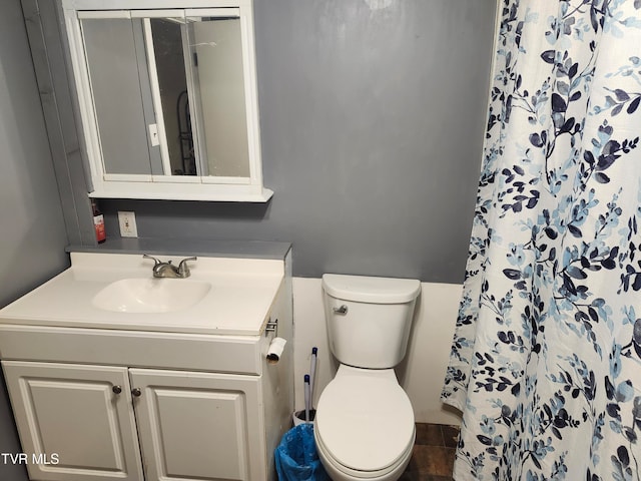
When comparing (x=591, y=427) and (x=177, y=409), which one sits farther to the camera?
(x=177, y=409)

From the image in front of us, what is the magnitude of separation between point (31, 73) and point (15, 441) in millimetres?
1395

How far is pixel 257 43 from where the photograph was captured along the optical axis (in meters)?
1.63

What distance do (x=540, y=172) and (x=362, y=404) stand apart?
1.02 meters

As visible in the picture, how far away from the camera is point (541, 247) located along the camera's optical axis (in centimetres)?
110

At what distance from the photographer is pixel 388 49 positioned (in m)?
1.59

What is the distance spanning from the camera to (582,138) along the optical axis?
829 millimetres

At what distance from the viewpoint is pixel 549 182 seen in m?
1.05

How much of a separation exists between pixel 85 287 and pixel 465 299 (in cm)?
156

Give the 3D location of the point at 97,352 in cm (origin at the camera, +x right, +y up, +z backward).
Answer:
(-75, -38, -138)

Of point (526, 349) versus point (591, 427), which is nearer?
point (591, 427)

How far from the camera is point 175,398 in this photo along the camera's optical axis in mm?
1404

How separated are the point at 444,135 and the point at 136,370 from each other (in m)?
1.46

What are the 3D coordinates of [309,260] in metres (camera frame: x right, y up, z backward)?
(-0.05, -0.09, -1.87)

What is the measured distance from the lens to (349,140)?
5.60 feet

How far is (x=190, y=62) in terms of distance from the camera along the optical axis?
162 cm

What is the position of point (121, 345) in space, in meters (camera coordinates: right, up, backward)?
(-0.67, -0.35, -1.36)

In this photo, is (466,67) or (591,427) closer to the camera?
(591,427)

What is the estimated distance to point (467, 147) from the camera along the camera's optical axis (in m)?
1.67

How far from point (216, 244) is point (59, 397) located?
2.68 feet

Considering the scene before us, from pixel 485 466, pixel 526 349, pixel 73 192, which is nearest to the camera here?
pixel 526 349

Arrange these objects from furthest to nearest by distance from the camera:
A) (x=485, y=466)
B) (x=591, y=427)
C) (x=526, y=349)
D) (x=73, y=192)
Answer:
(x=73, y=192) > (x=485, y=466) > (x=526, y=349) > (x=591, y=427)

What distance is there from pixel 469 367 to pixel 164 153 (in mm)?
1628
